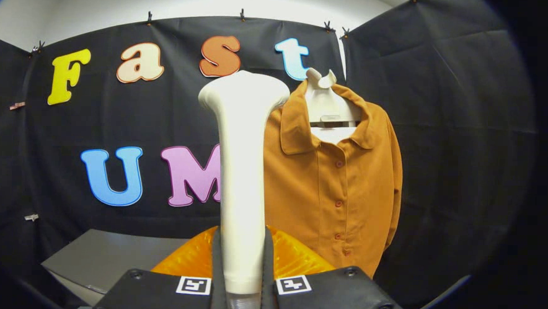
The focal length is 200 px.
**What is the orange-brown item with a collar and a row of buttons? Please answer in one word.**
Shirt

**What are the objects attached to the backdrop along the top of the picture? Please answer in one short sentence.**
They are colourful letters.

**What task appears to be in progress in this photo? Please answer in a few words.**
Steaming a garment

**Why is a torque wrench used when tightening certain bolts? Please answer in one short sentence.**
It helps to tighten each bolt to a specified torque.

**Between the white garment steamer at (x=242, y=168) and the white mannequin bust at (x=325, y=94), which is further from where the shot was taken? Return JSON.**
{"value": "white mannequin bust"}

